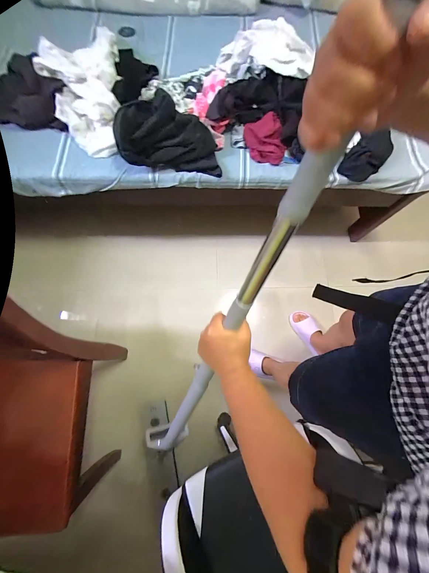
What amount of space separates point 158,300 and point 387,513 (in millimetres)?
1154

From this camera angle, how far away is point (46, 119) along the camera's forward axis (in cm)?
87.3

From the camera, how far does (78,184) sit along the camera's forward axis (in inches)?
31.71

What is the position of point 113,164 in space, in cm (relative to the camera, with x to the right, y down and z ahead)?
(-35.7, -43.2, 80.6)

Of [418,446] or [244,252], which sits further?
[244,252]

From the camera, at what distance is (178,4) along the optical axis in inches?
39.89

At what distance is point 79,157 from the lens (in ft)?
2.65

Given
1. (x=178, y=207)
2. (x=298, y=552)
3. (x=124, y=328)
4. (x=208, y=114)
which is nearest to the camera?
(x=298, y=552)

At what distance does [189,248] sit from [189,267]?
0.10 meters

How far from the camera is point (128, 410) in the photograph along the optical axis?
1039 millimetres

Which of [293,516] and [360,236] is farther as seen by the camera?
[360,236]

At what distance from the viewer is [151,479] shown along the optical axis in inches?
35.34

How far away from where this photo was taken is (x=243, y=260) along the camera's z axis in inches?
51.24

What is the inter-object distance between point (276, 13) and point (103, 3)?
2.695 feet

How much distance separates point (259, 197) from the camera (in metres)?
0.92

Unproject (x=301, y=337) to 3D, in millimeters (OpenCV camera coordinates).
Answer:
(419, 245, 1092)

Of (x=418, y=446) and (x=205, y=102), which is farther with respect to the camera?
(x=205, y=102)

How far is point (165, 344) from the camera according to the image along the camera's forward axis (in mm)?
1186

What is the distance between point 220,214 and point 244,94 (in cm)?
43.7

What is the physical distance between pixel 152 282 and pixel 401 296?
103.9 cm

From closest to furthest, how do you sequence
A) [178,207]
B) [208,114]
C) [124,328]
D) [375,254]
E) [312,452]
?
[312,452]
[208,114]
[178,207]
[124,328]
[375,254]

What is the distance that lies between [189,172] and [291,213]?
67.9cm

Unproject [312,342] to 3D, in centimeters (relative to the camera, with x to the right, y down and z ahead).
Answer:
(45.5, 25.8, 105.2)
